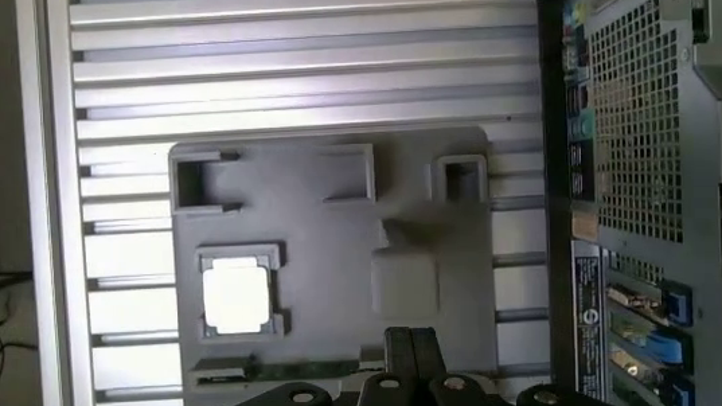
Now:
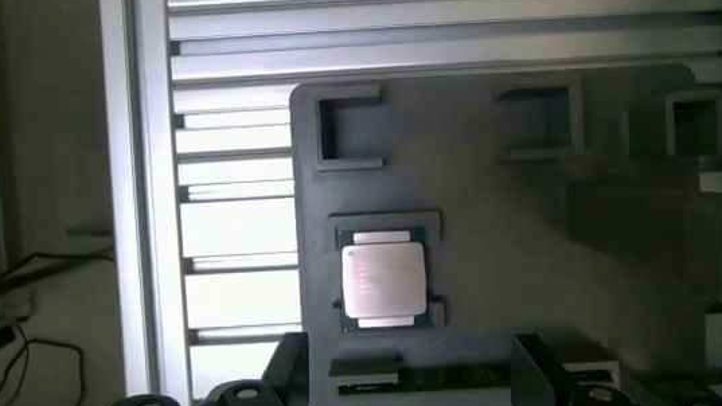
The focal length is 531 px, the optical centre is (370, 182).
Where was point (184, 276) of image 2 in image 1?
[89, 293]
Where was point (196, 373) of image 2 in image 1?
[98, 369]
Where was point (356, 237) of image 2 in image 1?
[215, 263]
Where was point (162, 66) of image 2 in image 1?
[70, 129]
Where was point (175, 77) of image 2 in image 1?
[81, 137]
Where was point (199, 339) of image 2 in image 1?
[102, 342]
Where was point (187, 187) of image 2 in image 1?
[93, 222]
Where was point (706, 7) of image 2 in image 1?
[497, 81]
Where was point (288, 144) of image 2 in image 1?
[167, 190]
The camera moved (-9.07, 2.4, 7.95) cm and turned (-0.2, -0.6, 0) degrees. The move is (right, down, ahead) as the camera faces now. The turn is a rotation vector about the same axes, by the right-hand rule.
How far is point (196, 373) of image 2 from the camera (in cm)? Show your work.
Match in image 1: (98, 369)
Lens distortion: small
Without the rotation = (98, 369) rotated by (0.2, 0.6, 0) degrees = (105, 366)
Disparity in x = 105 − 196 = -91 px
Pixels from centre = 105 − 370 = -265 px
Depth = (focal length × move right − pixels from centre × move ahead) / disparity = (531 × (-9.07) − (-265) × 7.95) / (-91) = (-4816.17 − (-2106.75)) / (-91) = -2709.42 / (-91) = 29.8 cm
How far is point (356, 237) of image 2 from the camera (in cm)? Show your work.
Match in image 1: (215, 263)
Lens distortion: small
Without the rotation = (215, 263) rotated by (0.2, 0.6, 0) degrees = (221, 261)
Disparity in x = 221 − 356 = -135 px
Pixels from centre = 221 − 370 = -149 px
Depth = (focal length × move right − pixels from centre × move ahead) / disparity = (531 × (-9.07) − (-149) × 7.95) / (-135) = (-4816.17 − (-1184.55)) / (-135) = -3631.62 / (-135) = 26.9 cm
